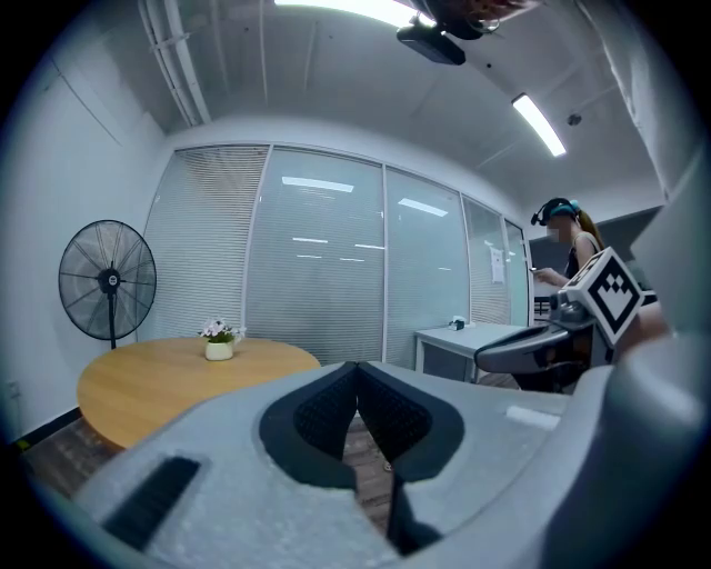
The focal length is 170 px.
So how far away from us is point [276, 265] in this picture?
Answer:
Around 117 cm.
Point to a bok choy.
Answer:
I don't see the bok choy anywhere in the frame.
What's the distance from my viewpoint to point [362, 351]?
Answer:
Estimated at 130 cm.
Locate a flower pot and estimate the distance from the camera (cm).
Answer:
[221, 347], 59 cm
